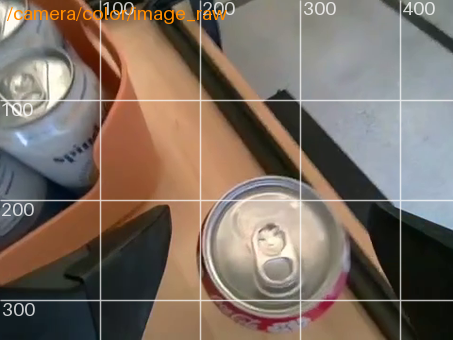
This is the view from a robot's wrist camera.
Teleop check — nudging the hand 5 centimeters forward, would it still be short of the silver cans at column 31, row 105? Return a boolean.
true
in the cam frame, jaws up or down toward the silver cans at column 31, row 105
up
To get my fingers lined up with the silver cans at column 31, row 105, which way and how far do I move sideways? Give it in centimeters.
12.1 centimeters left
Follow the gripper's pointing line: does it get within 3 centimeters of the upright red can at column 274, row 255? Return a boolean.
true
